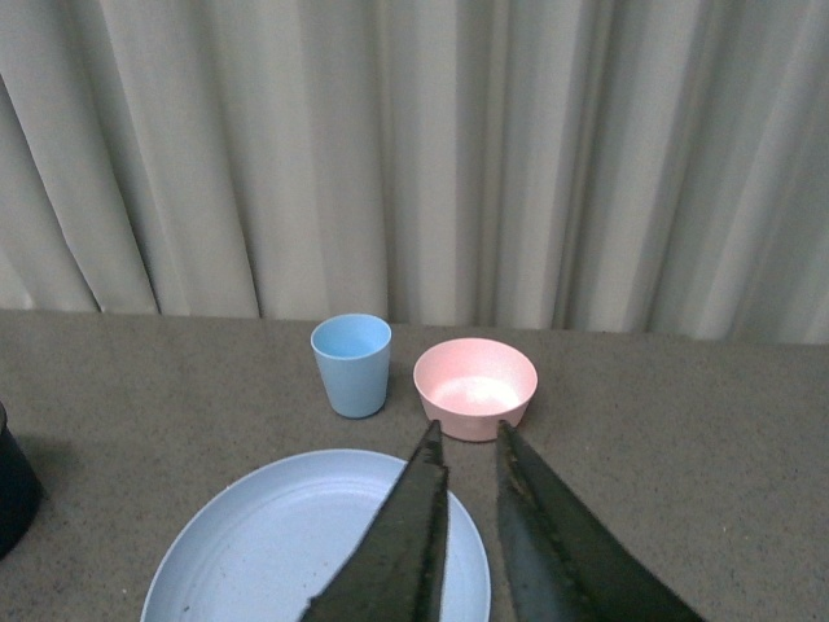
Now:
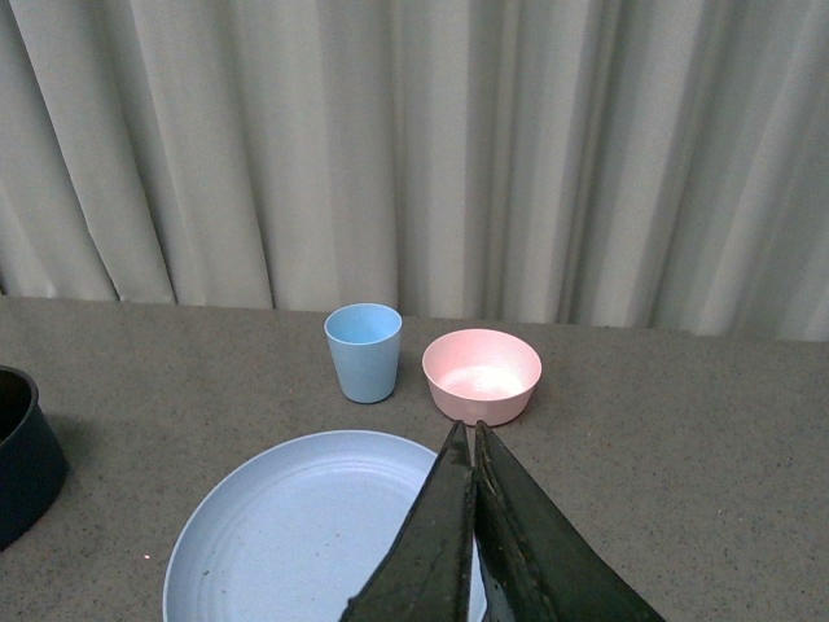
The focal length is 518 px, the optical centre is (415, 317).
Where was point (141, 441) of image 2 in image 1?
[121, 462]
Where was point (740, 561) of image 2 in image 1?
[747, 584]
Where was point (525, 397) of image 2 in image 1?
[520, 409]
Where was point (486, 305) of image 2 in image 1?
[479, 310]
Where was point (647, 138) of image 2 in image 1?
[642, 137]
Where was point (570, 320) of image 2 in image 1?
[566, 326]
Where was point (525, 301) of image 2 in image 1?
[519, 306]
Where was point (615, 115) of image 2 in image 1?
[610, 115]
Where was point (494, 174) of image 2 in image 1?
[485, 176]
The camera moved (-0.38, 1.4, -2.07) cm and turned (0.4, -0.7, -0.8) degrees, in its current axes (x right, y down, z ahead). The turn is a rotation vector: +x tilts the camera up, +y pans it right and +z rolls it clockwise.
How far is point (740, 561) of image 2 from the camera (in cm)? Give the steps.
In image 1: (747, 584)
Lens distortion: small
Without the rotation = (747, 584) rotated by (-0.4, 0.7, 0.8) degrees = (753, 595)
Shift in y = 595 - 561 = 34 px
Pixels from centre = 595 - 317 = 278 px
Depth = (focal length × move down - pixels from centre × move ahead) / shift = (518 × 1.4 - 278 × (-2.07)) / 34 = (725.2 - (-575.46)) / 34 = 1300.66 / 34 = 38.3 cm
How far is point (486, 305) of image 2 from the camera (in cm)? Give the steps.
In image 1: (479, 310)
Lens distortion: small
Without the rotation = (479, 310) rotated by (-0.4, 0.7, 0.8) degrees = (485, 315)
Shift in y = 315 - 305 = 10 px
Pixels from centre = 315 - 317 = -2 px
Depth = (focal length × move down - pixels from centre × move ahead) / shift = (518 × 1.4 - (-2) × (-2.07)) / 10 = (725.2 - 4.14) / 10 = 721.06 / 10 = 72.1 cm
